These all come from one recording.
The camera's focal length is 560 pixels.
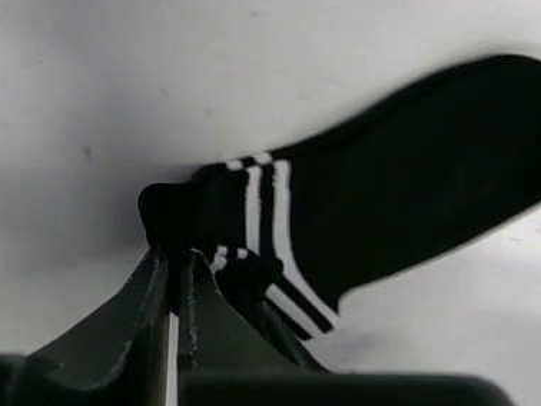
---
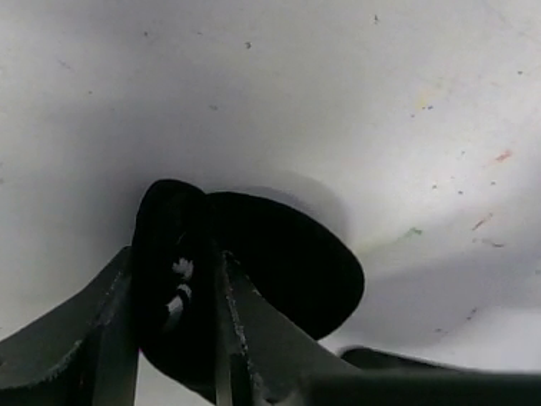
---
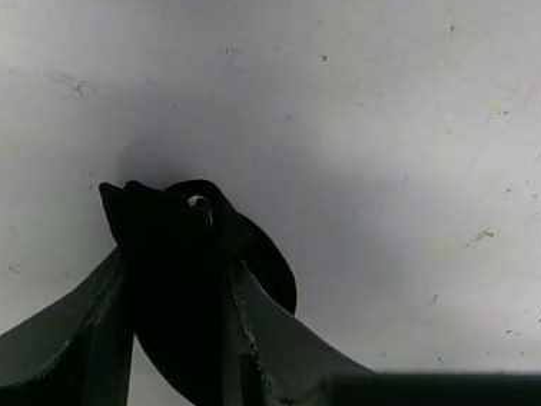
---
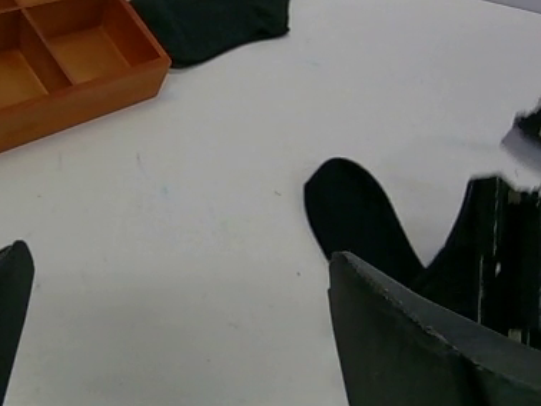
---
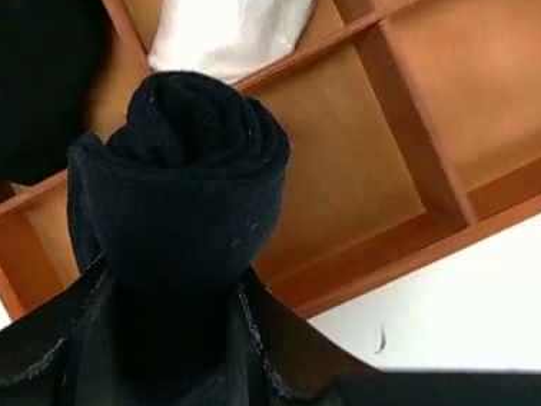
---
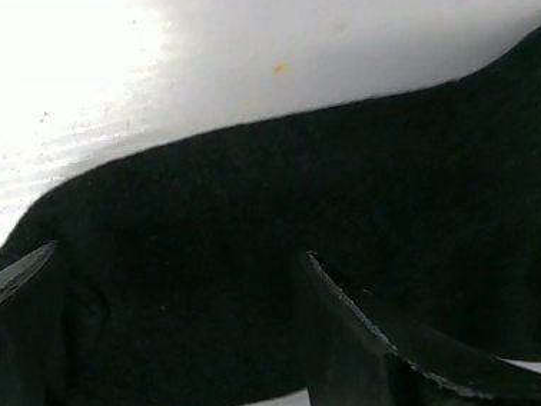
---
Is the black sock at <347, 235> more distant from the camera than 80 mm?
yes
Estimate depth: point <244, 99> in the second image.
141 mm
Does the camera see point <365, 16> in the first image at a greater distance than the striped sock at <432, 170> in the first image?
no
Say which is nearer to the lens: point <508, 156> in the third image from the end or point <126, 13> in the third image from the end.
point <126, 13> in the third image from the end
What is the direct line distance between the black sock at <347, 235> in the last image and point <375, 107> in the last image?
41 mm
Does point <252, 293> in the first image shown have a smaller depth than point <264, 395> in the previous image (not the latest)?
no
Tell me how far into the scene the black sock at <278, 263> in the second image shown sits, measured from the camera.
169 mm
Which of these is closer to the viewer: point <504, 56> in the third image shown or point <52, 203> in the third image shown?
point <52, 203> in the third image shown
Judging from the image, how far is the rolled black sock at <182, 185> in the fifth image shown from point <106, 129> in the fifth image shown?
153 mm
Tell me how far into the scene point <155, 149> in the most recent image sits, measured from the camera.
173 mm
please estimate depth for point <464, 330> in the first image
308 mm
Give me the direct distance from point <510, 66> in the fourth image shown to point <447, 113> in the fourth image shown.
178 mm
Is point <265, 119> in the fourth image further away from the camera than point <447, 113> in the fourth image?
no
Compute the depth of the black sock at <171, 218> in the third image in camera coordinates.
143 mm
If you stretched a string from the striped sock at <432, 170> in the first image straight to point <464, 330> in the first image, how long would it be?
133 mm
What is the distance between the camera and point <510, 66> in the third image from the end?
776 mm
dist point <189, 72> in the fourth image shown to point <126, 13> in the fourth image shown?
84 mm
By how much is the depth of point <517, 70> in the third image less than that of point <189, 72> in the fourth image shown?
362 mm
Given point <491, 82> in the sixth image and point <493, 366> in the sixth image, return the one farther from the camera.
point <491, 82> in the sixth image
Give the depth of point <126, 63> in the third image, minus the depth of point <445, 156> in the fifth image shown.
-84 mm
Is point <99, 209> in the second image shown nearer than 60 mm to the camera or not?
no
